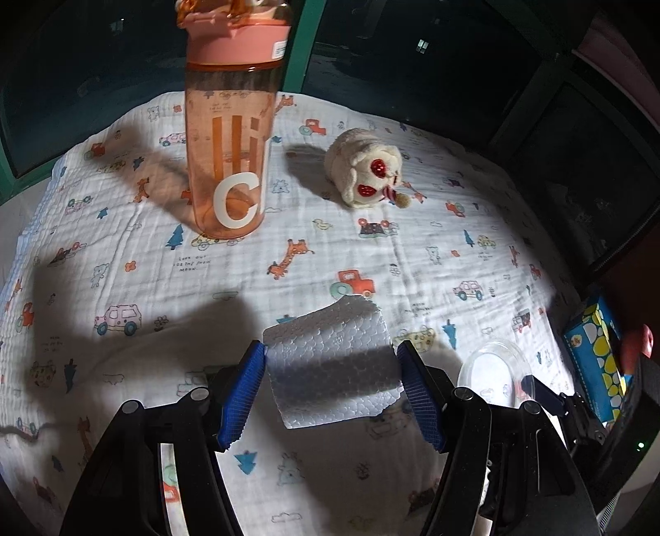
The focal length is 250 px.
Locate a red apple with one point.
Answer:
(637,346)

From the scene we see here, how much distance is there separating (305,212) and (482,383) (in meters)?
0.265

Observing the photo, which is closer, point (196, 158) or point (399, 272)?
point (196, 158)

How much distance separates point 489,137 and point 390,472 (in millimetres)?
780

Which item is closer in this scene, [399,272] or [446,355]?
[446,355]

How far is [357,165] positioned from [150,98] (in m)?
0.347

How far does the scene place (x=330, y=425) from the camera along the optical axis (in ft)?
0.551

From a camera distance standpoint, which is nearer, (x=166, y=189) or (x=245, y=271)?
(x=245, y=271)

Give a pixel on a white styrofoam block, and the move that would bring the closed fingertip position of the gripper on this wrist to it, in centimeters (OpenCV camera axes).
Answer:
(332, 367), offset (0.2, 0.6, -1.8)

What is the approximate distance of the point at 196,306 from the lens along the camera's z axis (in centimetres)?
18.9

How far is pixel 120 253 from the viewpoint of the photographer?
0.617 ft

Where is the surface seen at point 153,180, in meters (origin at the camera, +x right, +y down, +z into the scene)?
(-0.218, -0.125, 0.243)

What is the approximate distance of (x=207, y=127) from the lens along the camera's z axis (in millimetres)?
133

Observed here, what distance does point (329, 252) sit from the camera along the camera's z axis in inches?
9.89

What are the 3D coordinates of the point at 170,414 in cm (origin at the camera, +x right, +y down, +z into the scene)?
(-5.1, 4.4, 6.2)

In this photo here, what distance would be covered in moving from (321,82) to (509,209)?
466 millimetres

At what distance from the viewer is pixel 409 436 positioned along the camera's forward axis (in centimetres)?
17.4

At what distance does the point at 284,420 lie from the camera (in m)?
0.110

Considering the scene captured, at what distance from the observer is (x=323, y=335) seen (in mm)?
119
